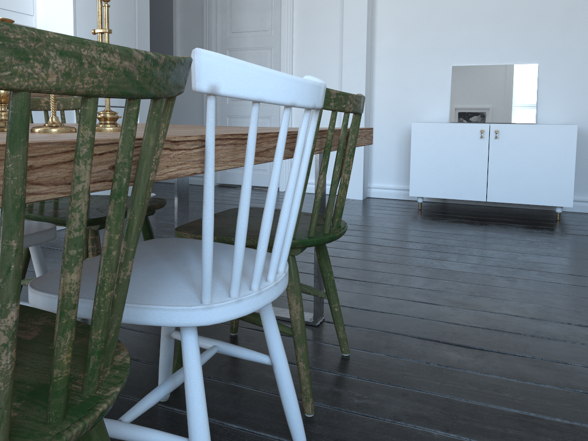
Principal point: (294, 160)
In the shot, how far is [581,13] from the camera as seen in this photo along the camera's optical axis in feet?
13.5

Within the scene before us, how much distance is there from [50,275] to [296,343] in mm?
622

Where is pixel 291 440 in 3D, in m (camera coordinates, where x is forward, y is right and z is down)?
(1.17, -0.01, 0.65)

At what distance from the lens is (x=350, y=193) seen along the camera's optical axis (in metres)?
4.77

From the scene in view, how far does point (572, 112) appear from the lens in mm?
4202

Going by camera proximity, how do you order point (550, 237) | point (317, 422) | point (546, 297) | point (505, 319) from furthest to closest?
point (550, 237) → point (546, 297) → point (505, 319) → point (317, 422)

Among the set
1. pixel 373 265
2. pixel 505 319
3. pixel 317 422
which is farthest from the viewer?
pixel 373 265

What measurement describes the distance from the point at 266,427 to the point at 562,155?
3333 millimetres

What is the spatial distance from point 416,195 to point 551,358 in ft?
8.55

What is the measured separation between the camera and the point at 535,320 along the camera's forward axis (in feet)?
6.27

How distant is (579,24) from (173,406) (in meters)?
4.26

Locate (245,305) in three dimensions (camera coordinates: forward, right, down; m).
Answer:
(0.86, -0.08, 0.25)

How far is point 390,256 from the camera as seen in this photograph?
109 inches

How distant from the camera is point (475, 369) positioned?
1530mm

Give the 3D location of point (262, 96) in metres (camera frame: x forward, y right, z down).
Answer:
(0.78, -0.05, -0.10)

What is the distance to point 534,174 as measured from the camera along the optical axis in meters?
3.83

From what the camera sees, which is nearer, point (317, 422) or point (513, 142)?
point (317, 422)

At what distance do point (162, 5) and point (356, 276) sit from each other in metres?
4.32

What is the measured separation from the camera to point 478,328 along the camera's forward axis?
183 centimetres

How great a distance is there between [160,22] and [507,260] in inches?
176

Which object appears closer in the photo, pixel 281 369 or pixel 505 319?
pixel 281 369

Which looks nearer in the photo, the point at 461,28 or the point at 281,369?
the point at 281,369

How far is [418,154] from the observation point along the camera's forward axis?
13.6ft
